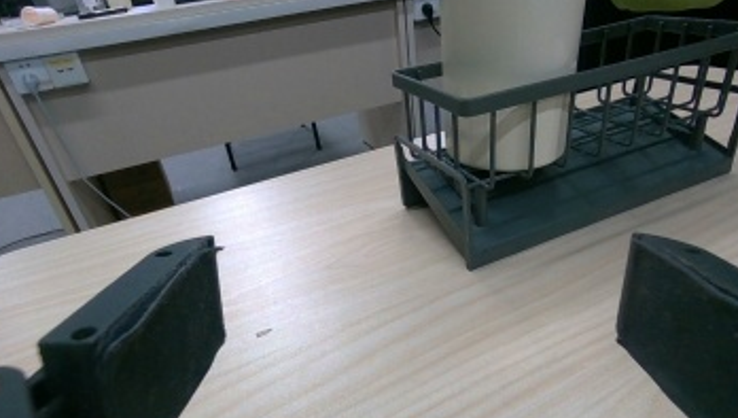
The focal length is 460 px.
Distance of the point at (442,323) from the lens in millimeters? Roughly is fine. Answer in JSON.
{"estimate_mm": 243}
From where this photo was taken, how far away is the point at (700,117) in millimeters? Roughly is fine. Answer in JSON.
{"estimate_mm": 330}
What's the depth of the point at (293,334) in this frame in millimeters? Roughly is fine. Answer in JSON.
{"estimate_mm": 251}
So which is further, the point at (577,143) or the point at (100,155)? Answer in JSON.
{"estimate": "point at (100,155)"}
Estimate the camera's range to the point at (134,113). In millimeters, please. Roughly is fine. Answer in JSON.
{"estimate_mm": 1374}
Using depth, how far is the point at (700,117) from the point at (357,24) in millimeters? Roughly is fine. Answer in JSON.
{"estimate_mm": 1310}
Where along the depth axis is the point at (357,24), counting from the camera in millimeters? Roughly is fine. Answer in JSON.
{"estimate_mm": 1496}
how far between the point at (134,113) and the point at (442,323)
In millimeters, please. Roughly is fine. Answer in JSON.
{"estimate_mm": 1385}
